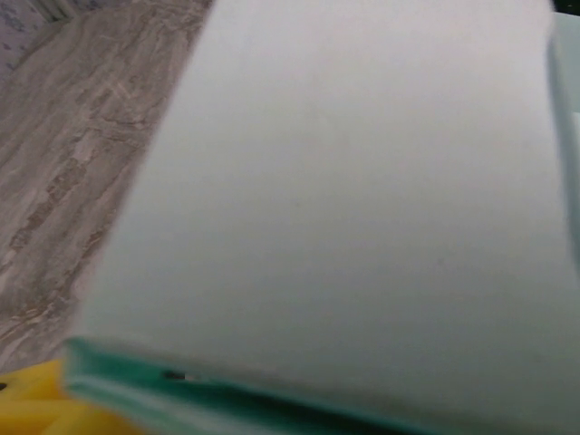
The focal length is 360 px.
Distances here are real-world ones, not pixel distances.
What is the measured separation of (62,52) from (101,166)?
1.053 feet

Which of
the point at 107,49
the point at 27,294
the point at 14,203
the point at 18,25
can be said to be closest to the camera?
the point at 27,294

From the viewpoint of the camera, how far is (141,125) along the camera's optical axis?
16.56 inches

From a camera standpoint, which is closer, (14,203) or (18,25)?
(14,203)

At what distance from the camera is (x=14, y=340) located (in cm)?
30.8

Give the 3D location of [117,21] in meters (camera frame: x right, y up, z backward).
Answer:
(-0.295, 0.328, -0.587)

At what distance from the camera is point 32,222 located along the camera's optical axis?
0.382 metres

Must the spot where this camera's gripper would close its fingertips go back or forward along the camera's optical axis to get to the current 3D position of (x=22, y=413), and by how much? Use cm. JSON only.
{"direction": "back", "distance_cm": 3.3}

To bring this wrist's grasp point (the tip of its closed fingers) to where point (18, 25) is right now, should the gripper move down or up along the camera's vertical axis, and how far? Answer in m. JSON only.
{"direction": "up", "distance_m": 0.380}

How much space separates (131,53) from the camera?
51.8 cm

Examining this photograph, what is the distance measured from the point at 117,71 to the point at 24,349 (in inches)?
14.94

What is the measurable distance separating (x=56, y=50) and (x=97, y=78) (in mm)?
162

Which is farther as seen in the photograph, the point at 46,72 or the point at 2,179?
the point at 46,72

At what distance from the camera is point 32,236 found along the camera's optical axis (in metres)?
0.371

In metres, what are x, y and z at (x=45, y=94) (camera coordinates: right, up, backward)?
(-0.368, 0.182, -0.520)

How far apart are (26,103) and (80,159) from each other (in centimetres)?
20.1

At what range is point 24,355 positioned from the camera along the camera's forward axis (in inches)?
11.72

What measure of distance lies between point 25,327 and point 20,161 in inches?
9.54

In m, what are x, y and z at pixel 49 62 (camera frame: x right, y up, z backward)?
(-0.398, 0.252, -0.571)

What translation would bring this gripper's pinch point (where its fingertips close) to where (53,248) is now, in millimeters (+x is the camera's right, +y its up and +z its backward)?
(-244, 4, -261)

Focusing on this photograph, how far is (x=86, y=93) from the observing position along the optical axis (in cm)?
49.2

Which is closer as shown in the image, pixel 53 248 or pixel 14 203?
pixel 53 248

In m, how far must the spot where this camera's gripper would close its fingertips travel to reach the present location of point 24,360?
0.316

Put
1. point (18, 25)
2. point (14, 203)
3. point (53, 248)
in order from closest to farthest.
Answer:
point (53, 248) < point (14, 203) < point (18, 25)

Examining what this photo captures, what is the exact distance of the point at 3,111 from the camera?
527 millimetres

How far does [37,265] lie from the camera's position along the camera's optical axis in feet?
1.141

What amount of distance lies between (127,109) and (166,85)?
0.188 ft
